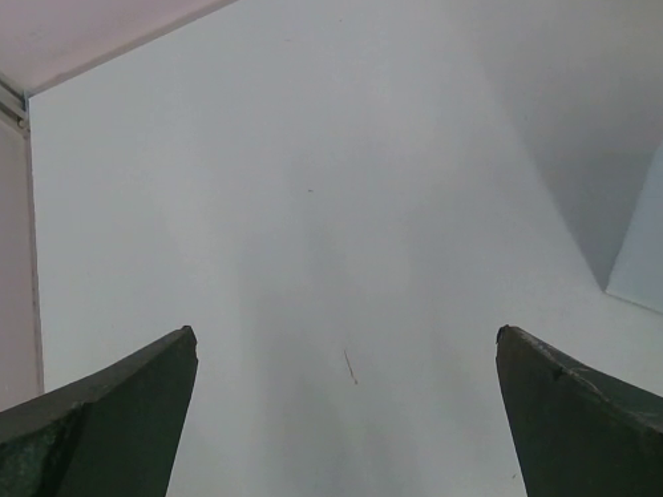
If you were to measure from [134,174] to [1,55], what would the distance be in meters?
0.213

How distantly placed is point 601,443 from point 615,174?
322mm

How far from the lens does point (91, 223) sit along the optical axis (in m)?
0.471

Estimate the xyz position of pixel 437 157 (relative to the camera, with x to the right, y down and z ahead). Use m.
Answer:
(0.082, -0.069, 0.400)

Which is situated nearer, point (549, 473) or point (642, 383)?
point (549, 473)

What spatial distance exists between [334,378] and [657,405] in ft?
0.924

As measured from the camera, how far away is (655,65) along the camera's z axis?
0.379 m

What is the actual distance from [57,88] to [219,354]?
1.174 feet

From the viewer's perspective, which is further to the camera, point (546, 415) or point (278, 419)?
point (278, 419)

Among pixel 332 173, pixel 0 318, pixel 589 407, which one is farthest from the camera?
pixel 0 318

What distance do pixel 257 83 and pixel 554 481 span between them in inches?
17.35

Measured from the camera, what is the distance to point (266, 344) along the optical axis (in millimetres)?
379

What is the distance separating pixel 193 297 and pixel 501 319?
234 mm

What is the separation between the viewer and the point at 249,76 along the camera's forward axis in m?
0.486

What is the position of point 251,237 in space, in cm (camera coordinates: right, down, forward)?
(-6.3, -0.9, 41.8)

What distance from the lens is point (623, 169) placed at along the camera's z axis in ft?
1.166

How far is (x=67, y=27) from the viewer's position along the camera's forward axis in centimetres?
53.9

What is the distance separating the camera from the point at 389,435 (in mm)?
330

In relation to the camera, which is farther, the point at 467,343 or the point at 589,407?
the point at 467,343

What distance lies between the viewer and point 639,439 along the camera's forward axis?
73 millimetres

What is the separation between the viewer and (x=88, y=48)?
562 mm

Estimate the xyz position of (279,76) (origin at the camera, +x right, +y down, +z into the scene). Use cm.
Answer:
(-4.6, -15.4, 47.6)

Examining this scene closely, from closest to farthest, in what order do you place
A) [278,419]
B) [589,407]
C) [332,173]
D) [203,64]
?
[589,407] < [278,419] < [332,173] < [203,64]
